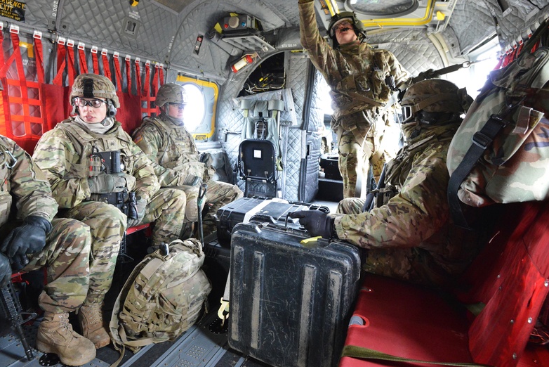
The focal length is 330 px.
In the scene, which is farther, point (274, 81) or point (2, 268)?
point (274, 81)

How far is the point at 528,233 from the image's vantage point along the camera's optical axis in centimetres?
129

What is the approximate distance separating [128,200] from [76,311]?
0.98m

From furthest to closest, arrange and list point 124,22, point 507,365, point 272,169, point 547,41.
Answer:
point 272,169 → point 124,22 → point 547,41 → point 507,365

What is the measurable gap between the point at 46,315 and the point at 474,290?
255 centimetres

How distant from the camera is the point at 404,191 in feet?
5.63

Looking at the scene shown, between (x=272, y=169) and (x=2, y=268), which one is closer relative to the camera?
(x=2, y=268)

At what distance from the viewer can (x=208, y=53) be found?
517 cm

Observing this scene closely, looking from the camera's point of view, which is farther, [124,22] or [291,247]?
[124,22]

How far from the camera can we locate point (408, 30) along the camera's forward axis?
15.2 ft

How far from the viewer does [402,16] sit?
4.27 metres

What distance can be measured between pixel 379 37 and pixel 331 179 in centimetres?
246

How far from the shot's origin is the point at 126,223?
2.63 meters

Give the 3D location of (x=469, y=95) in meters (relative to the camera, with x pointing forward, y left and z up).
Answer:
(1.93, -1.10, 0.50)

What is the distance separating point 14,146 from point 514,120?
2.89 m

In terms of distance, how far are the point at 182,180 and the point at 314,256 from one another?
2.62m

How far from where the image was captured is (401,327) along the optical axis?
1505 mm

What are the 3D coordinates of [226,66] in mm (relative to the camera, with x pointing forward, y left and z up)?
(5712, 853, 2057)

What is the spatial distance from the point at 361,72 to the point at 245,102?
92.3 inches

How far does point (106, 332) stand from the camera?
90.9 inches

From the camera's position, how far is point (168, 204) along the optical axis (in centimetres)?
328

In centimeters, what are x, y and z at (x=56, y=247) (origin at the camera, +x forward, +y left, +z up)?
(218, 148, -43)

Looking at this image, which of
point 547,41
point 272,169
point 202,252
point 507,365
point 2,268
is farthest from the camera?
point 272,169
